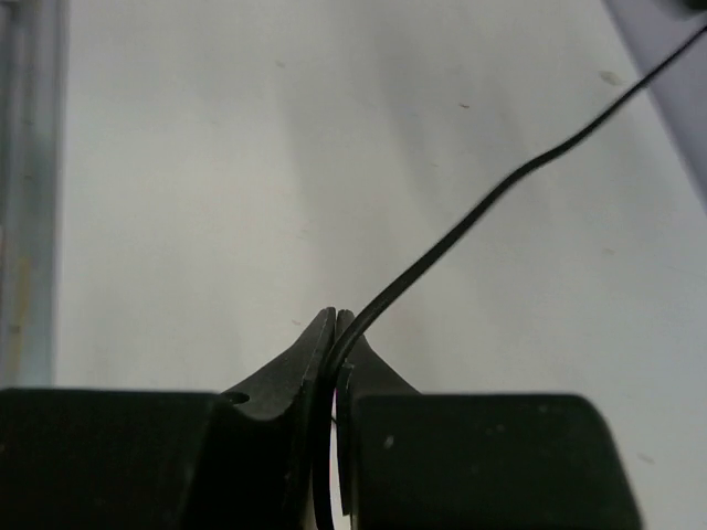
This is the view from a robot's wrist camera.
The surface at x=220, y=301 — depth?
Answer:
About 36cm.
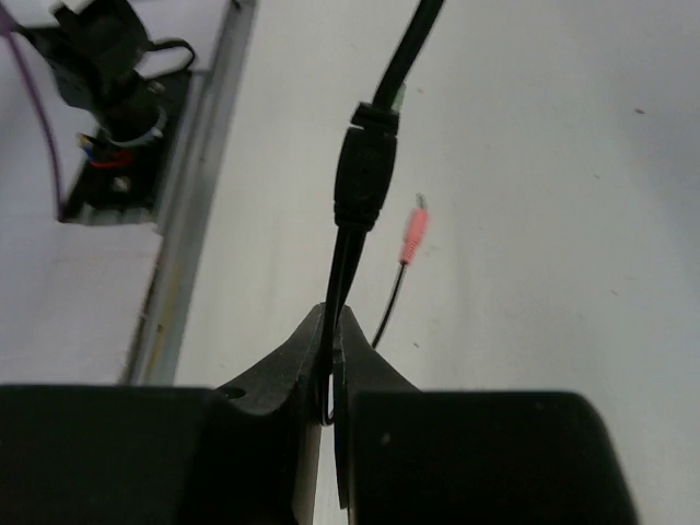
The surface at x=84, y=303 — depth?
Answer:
About 37cm.
